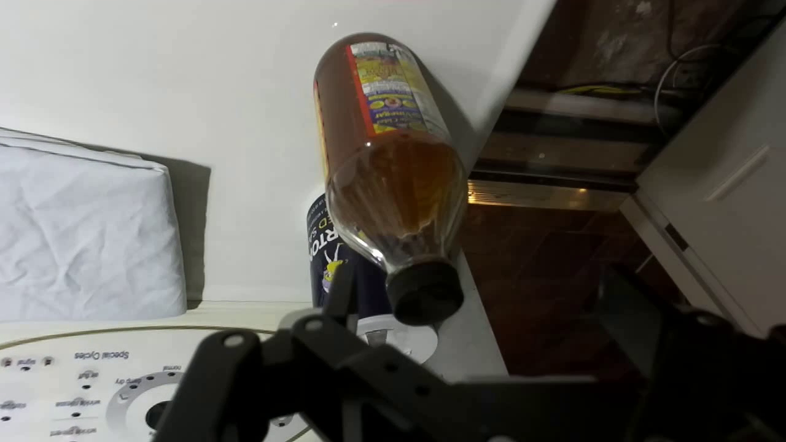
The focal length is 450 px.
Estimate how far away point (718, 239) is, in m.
1.328
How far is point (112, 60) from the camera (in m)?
0.269
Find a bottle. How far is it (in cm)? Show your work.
Location: (394, 169)
Edge pixels: (325, 187), (465, 170)
Size in the image = √((465 − 325)² + (187 − 170)²) = 141 px
Physical size ≈ 6.6 cm
Depth = focal length × physical size ÷ size in the image = 450 × 6.6 ÷ 141 = 21.1 cm
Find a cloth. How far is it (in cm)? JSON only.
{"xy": [91, 255], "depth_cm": 34.3}
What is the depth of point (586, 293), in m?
2.154
